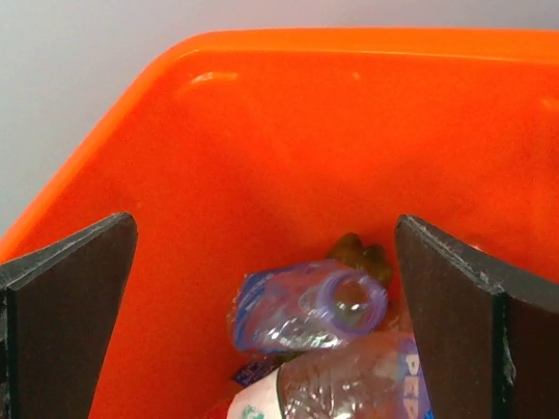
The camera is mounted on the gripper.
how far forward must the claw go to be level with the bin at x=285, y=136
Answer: 14.5cm
